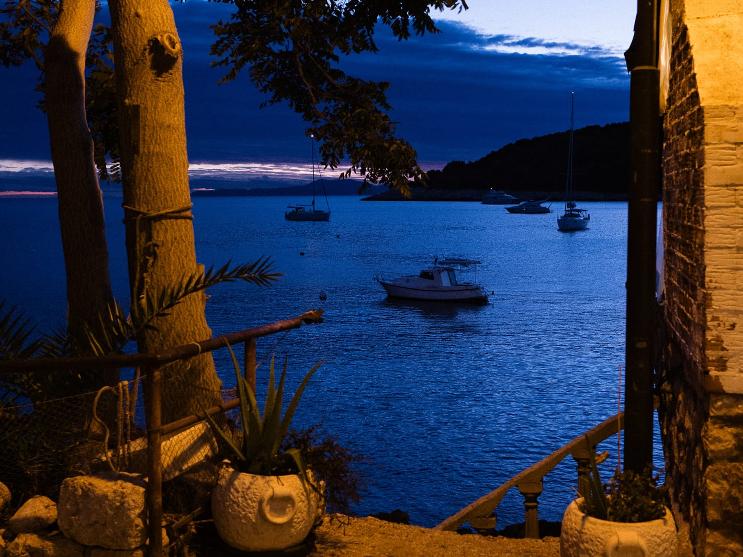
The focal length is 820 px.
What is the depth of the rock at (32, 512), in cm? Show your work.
Endpoints: (10, 531), (55, 502)
True size ≈ 29.2 cm
Size in pixels = sqrt((55 - 10)^2 + (531 - 502)^2) = 54 px
Depth = focal length * true size / size in pixels = 820 * 29.2 / 54 = 443.4 cm
